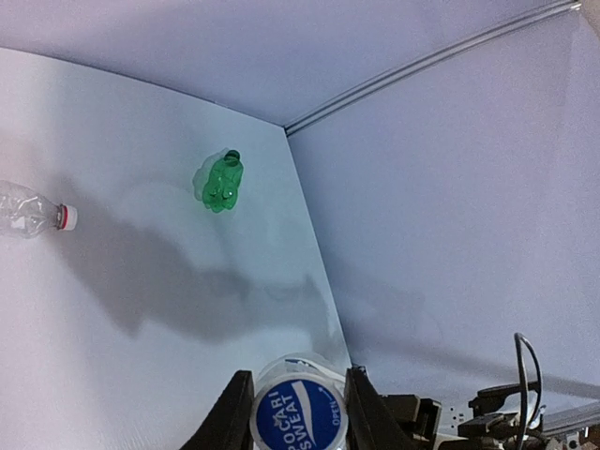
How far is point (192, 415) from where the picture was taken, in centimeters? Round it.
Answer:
The camera is 39 centimeters from point (192, 415).
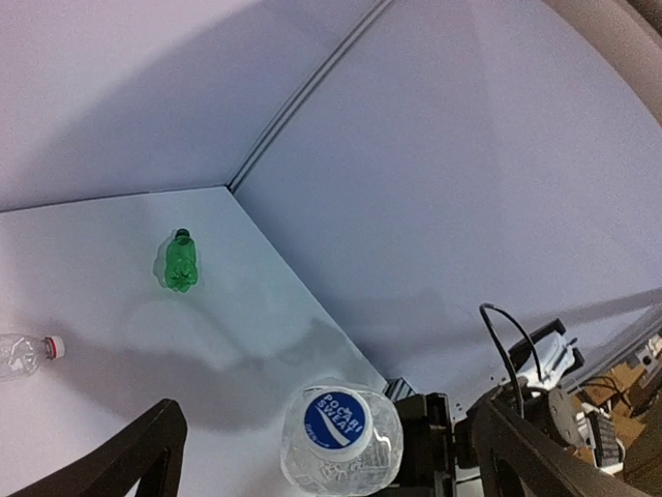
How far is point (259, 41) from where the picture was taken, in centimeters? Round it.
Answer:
The camera is 62 centimeters from point (259, 41).
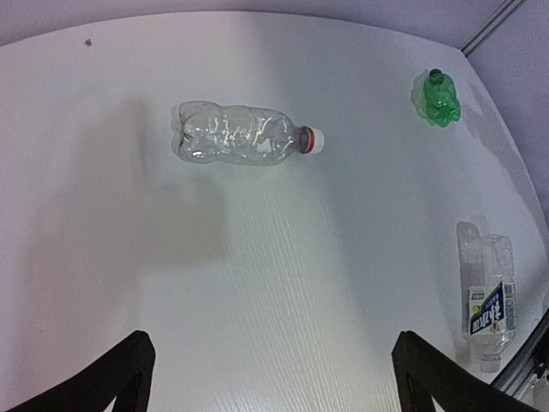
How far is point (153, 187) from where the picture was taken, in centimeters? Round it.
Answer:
The camera is 28 centimeters from point (153, 187).
